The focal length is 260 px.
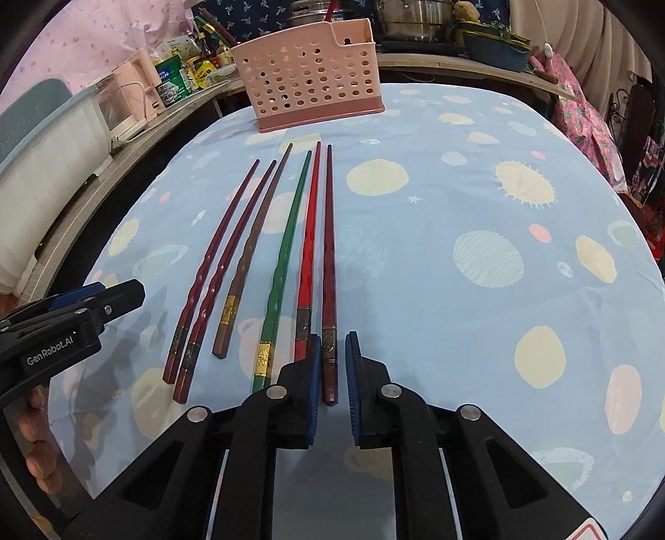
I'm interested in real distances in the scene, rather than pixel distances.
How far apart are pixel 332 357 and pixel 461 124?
11.93 inches

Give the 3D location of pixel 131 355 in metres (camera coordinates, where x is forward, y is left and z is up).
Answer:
(0.147, 0.158, -0.060)

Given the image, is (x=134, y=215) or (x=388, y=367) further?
(x=134, y=215)

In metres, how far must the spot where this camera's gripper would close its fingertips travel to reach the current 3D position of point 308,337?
0.016

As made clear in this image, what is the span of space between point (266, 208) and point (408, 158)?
136 mm

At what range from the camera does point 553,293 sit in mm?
115

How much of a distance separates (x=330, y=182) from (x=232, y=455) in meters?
0.203

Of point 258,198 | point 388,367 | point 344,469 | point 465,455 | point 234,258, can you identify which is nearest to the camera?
point 465,455

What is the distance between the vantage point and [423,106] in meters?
0.293

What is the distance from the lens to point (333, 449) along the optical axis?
0.100 meters

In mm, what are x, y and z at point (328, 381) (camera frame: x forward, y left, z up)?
(118, 3, -49)

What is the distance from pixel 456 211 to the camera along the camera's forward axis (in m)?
0.166

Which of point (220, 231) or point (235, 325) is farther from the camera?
point (220, 231)

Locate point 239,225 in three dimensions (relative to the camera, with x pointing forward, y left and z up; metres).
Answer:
(0.195, 0.077, 0.043)

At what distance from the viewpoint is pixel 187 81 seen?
589 mm

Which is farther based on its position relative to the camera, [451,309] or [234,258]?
[234,258]

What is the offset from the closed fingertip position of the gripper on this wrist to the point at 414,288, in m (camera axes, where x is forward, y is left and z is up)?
(0.010, -0.044, 0.031)

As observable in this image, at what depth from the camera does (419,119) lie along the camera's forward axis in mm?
265

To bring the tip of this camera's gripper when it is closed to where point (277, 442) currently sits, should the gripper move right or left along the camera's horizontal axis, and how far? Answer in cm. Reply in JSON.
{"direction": "left", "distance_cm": 1.8}

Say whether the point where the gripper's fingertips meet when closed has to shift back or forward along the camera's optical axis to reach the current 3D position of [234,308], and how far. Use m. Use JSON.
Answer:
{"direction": "forward", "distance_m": 0.021}

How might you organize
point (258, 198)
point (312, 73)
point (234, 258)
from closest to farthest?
point (234, 258)
point (258, 198)
point (312, 73)

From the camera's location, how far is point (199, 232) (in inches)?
8.20

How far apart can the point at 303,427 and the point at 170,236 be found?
0.233 meters

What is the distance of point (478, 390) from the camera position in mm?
101

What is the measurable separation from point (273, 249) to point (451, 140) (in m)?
0.215

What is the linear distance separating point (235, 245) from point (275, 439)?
154 mm

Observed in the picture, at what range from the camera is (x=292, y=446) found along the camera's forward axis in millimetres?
64
